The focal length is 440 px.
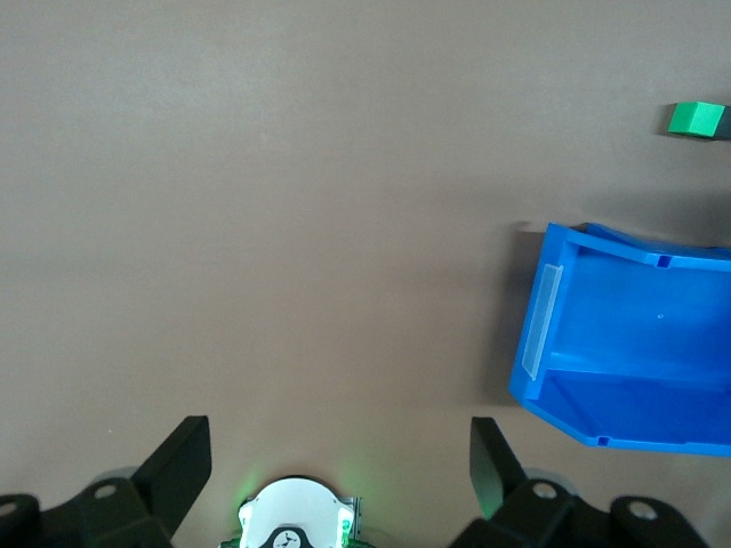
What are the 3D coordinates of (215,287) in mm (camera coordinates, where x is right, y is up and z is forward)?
(-209, -11, 602)

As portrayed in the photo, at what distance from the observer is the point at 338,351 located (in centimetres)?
63.4

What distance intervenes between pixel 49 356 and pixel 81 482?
8.94 inches

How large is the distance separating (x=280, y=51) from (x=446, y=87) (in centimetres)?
19.8

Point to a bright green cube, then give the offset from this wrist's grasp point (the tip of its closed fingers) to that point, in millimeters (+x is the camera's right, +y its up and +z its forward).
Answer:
(697,119), offset (388, 246, 340)

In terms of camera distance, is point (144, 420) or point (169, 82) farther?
point (144, 420)

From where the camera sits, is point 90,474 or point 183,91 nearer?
point 183,91

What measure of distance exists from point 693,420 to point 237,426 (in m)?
0.634

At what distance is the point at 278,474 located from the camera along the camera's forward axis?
70.4 cm

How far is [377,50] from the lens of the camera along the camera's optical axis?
512 millimetres

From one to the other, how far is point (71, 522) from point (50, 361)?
66.7cm

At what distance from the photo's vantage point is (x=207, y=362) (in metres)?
0.638

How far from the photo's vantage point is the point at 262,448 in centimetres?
68.7

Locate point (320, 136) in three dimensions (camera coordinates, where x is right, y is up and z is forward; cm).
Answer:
(-5.9, 17.5, 54.2)

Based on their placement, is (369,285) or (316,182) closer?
(316,182)

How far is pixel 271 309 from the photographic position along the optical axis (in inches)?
24.14

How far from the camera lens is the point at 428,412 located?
2.194 feet

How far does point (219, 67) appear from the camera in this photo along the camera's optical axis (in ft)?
1.692
